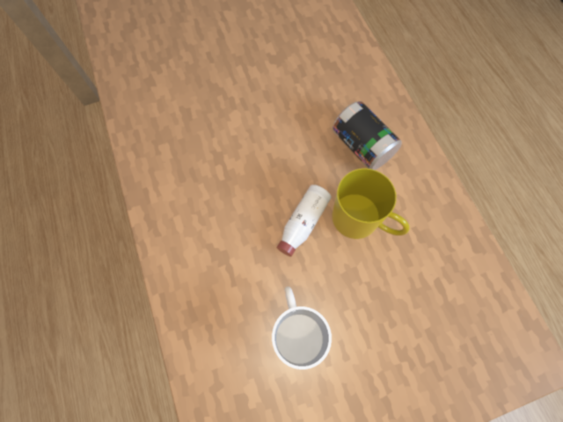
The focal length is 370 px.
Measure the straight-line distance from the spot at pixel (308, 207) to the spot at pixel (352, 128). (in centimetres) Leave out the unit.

16.1

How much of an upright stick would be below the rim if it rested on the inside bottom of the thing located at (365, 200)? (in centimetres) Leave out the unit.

9.4

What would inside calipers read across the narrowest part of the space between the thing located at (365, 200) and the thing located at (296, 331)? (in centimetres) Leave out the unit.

13.4

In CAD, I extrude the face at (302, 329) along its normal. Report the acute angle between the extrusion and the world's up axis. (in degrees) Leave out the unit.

0

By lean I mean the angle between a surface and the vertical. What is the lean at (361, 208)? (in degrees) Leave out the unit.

90

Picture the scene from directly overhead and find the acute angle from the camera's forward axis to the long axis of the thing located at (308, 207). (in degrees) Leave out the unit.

33

